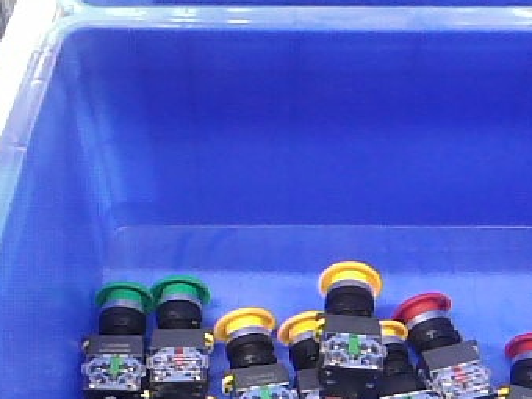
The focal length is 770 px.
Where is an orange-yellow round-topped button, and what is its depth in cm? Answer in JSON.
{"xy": [349, 269], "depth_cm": 46.0}
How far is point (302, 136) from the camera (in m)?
0.495
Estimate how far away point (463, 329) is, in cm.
50.1
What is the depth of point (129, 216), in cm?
54.8
